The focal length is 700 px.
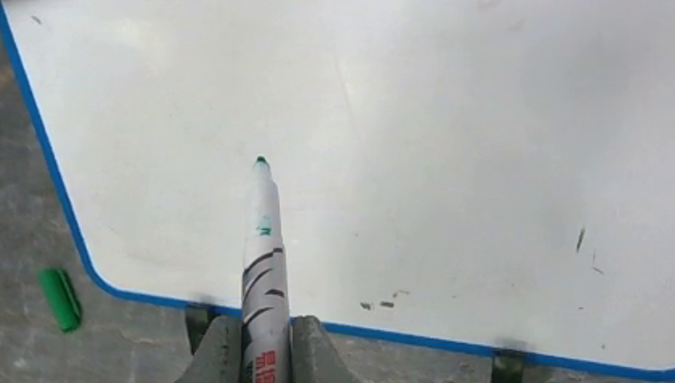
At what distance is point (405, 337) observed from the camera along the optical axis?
0.326 m

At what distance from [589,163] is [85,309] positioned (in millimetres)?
289

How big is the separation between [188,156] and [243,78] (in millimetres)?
50

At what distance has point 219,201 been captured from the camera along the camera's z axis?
0.313m

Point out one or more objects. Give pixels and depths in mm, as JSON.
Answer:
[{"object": "green-tipped marker", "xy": [264, 285], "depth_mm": 145}]

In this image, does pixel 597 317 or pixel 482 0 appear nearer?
pixel 482 0

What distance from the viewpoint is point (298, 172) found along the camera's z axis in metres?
0.293

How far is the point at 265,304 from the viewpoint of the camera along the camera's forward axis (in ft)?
0.461

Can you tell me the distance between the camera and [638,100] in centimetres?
24.5

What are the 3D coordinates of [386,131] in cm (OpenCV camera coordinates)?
(1.8, -2.3, 27.3)

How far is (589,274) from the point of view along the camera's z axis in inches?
11.10

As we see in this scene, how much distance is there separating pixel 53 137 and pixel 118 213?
0.154 feet

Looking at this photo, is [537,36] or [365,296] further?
[365,296]

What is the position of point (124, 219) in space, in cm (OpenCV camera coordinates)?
(-10.6, 1.4, 33.7)

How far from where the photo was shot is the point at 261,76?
27.5 centimetres

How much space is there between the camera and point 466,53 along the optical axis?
0.251 m

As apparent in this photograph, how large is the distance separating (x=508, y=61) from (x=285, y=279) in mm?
137
